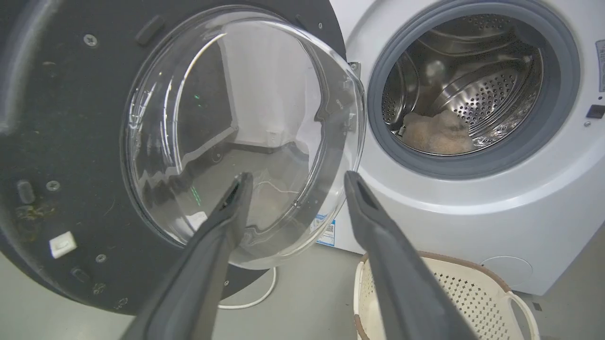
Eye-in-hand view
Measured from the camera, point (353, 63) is 0.45 meters away.
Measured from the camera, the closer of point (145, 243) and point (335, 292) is point (145, 243).
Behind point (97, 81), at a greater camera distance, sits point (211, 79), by 0.05 meters.
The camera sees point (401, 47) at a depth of 0.41 meters.
